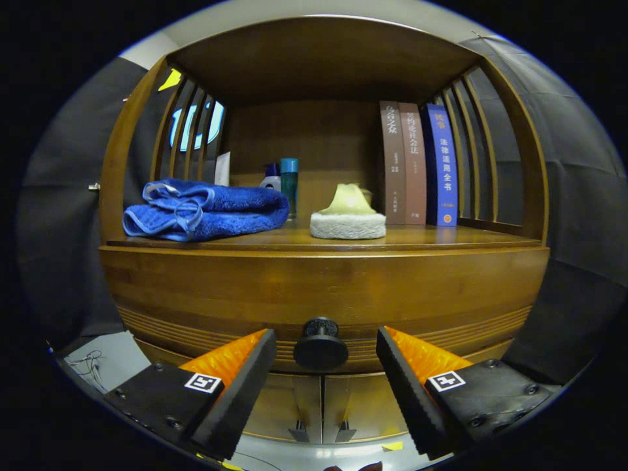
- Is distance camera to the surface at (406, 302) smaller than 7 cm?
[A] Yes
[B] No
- B
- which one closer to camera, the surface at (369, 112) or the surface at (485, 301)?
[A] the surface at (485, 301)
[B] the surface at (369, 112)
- A
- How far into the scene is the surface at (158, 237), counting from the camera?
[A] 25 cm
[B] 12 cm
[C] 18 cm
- C
